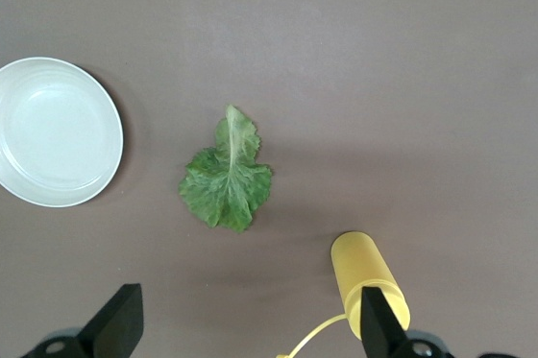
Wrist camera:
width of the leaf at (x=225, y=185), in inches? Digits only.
4.4
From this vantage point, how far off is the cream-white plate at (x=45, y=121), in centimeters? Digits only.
50.3
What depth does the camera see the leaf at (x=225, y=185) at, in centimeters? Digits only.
50.3
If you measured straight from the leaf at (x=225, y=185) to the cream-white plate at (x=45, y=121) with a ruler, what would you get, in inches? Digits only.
10.3
